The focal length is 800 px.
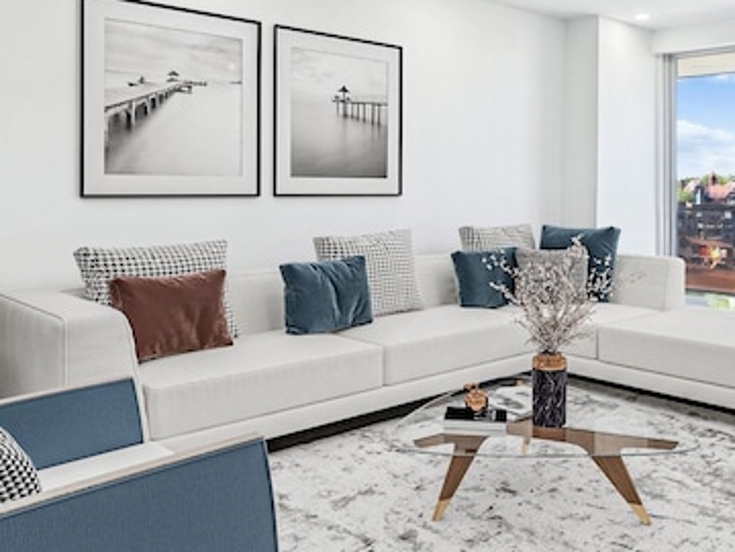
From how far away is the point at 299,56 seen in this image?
4.81 m

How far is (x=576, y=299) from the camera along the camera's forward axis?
2979mm

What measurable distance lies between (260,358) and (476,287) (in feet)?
6.03

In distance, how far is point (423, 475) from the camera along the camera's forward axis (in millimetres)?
3368

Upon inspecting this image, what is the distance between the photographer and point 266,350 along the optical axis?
3829mm

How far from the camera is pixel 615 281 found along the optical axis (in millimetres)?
5469

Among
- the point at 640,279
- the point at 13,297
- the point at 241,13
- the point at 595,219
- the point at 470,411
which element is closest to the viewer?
the point at 470,411

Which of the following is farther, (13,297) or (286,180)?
(286,180)

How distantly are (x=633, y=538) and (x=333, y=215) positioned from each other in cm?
291

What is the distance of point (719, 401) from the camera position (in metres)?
4.04

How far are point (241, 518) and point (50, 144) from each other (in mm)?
2736

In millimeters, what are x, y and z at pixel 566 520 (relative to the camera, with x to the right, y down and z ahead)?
(724, 886, 2877)

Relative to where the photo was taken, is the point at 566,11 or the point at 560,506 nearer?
the point at 560,506

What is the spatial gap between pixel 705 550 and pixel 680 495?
0.49 m

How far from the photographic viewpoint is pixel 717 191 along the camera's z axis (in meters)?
6.84

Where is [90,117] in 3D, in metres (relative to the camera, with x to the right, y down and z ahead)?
(-1.36, -0.78, 4.00)

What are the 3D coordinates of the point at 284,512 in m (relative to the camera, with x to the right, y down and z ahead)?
(-0.31, 0.88, 3.01)

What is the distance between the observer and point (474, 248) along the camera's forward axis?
17.6 feet

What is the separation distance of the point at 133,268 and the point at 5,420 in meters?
1.58

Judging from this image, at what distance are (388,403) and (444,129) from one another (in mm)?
2389

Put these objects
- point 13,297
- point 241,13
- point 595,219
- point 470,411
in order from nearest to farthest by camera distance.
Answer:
1. point 470,411
2. point 13,297
3. point 241,13
4. point 595,219

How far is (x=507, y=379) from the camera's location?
4.71 m
